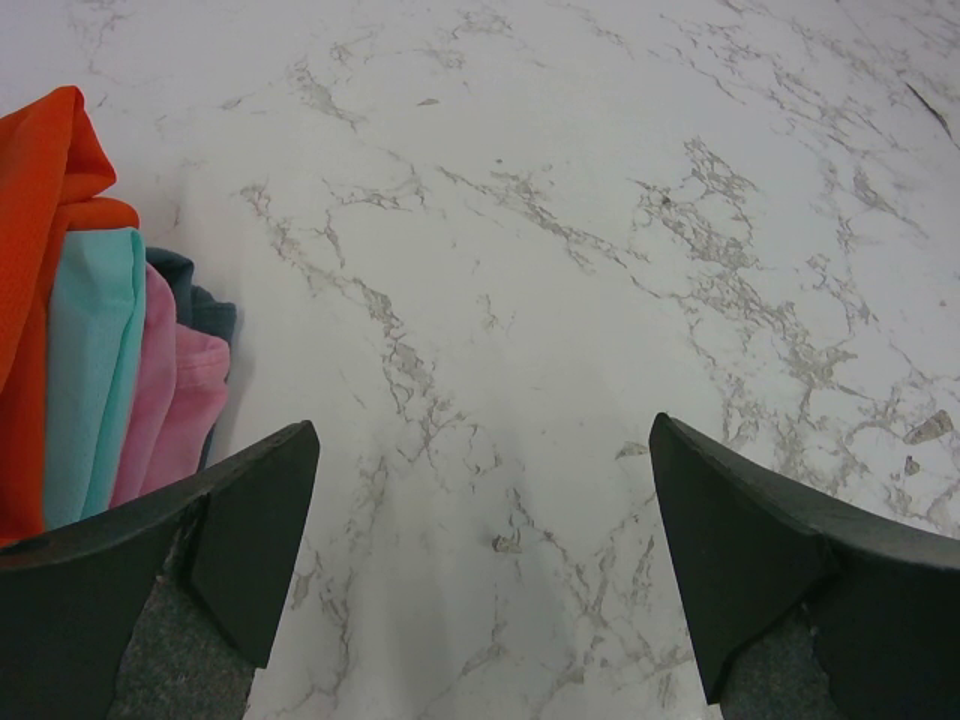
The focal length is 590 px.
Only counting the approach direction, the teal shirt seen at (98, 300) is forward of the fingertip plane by 2 in.
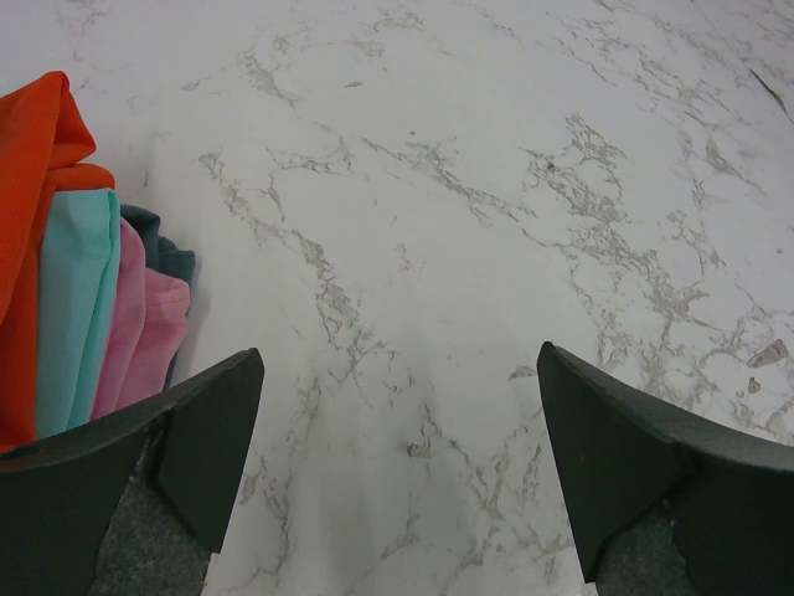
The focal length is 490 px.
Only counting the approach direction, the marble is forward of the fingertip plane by 6 in.
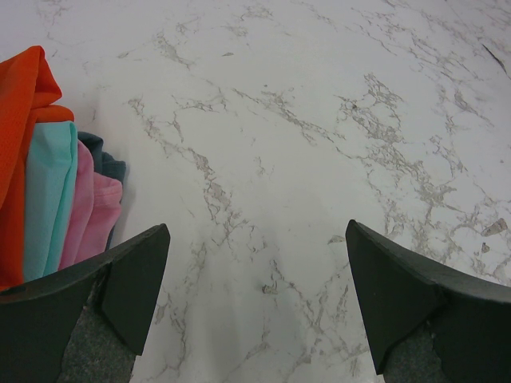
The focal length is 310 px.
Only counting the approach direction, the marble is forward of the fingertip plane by 6 in.
